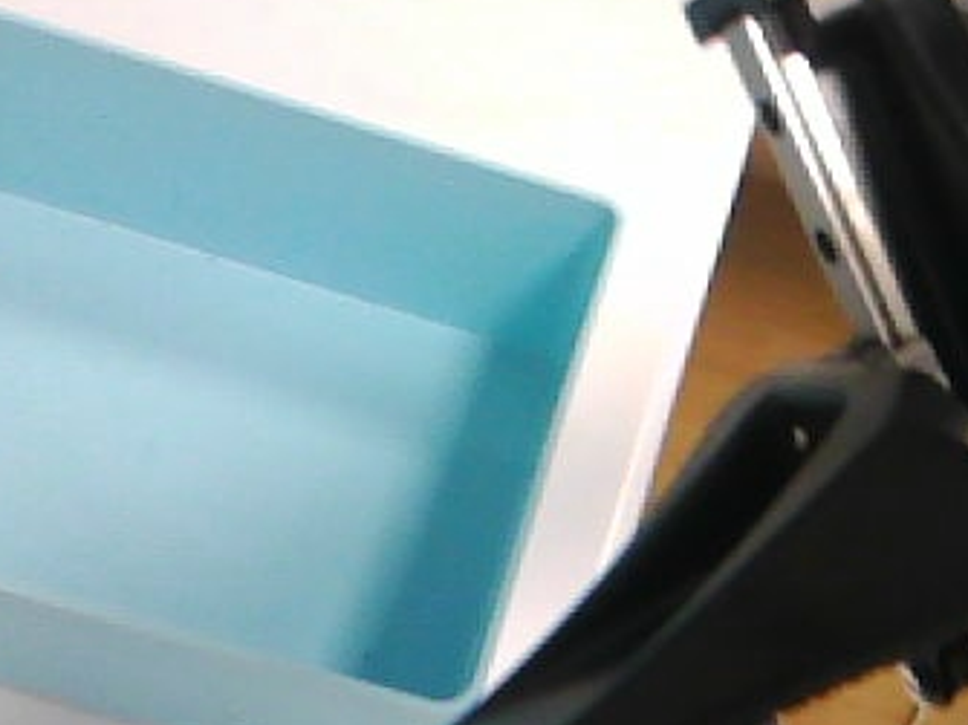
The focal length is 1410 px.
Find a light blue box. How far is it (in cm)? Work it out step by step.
Location: (151, 379)
Opposite edges: (27, 688), (204, 80)
Span in the image = √((204 − 27)² + (688 − 80)²) = 633 px
Actual span ≈ 25.1 cm
Depth = focal length × actual span / span in the image = 1410 × 25.1 / 633 = 55.9 cm
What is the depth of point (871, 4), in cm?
16.5
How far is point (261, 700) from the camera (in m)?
0.476
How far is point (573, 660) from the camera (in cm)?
16.2
